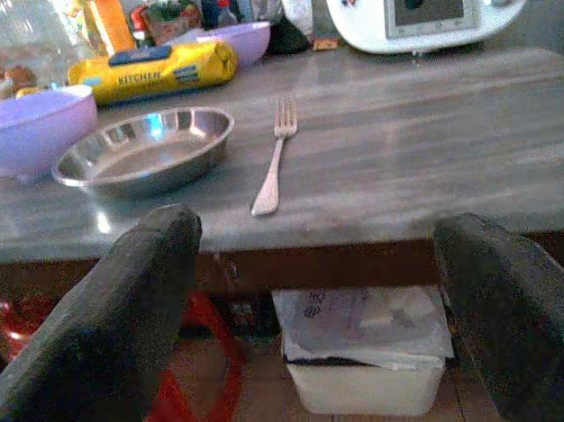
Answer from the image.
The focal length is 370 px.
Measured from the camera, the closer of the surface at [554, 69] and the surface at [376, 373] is the surface at [554, 69].
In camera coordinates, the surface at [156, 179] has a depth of 27.6 centimetres.
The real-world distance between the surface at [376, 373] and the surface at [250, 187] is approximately 58.7 centimetres.
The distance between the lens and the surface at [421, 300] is 73.1 centimetres.
